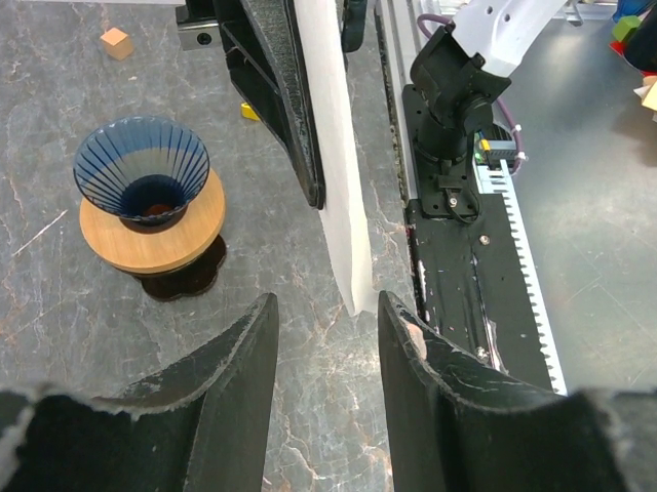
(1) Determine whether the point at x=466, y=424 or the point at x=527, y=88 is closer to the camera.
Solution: The point at x=466, y=424, it seems.
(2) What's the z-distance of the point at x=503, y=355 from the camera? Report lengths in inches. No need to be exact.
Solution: Looks like 17in.
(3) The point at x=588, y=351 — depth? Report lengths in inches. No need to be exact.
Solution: Estimated at 17in.
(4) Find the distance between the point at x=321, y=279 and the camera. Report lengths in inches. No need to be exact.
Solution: The depth is 18in.
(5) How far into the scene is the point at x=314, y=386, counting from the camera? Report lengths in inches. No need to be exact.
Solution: It's roughly 16in from the lens.
